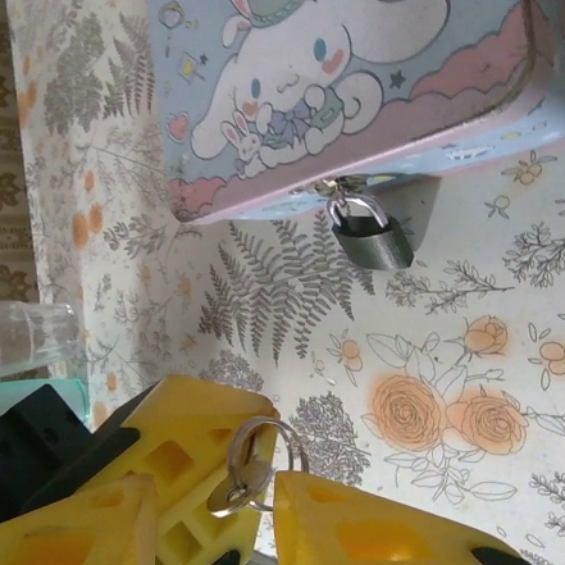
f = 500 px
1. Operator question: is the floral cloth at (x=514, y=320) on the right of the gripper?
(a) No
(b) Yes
b
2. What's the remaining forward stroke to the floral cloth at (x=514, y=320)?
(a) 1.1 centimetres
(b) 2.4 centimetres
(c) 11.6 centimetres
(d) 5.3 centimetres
c
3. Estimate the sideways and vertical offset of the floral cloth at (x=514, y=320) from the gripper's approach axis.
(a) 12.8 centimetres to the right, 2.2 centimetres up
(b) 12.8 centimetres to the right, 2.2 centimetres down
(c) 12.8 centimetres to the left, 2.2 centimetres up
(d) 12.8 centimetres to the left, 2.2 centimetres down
b
